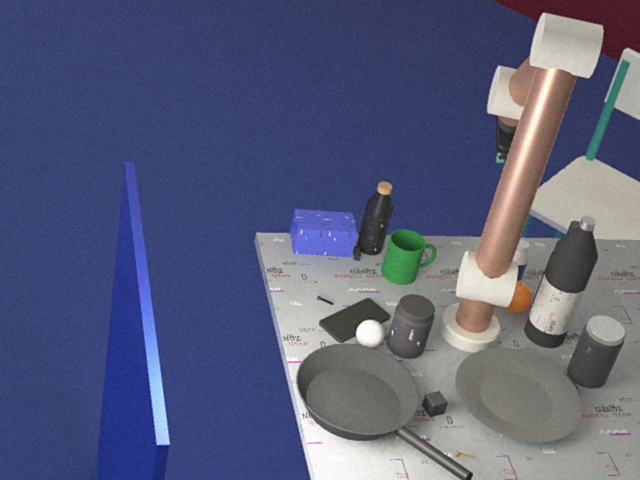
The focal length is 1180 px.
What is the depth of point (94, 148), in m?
4.140
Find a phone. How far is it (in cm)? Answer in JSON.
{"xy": [352, 319], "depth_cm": 245.9}
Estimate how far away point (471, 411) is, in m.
2.291
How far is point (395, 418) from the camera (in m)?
2.261
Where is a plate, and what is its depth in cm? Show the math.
Position in the image: (518, 394)
Endpoints: (459, 365), (577, 424)
Size in the image = sqrt((577 - 459)^2 + (424 - 365)^2) = 132 px
True size: about 25.8 cm
Depth = focal length * true size / size in the image = 1180 * 25.8 / 132 = 230.6 cm
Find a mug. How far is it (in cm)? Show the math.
Position in the image: (405, 257)
Endpoints: (401, 284), (416, 233)
Size in the image = sqrt((416 - 401)^2 + (284 - 233)^2) = 53 px
True size: about 11.7 cm
Depth = focal length * true size / size in the image = 1180 * 11.7 / 53 = 260.5 cm
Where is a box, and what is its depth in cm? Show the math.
Position in the image: (323, 233)
Endpoints: (290, 230), (356, 235)
Size in the image = sqrt((356 - 290)^2 + (235 - 230)^2) = 66 px
True size: about 14.6 cm
Depth = focal length * true size / size in the image = 1180 * 14.6 / 66 = 261.0 cm
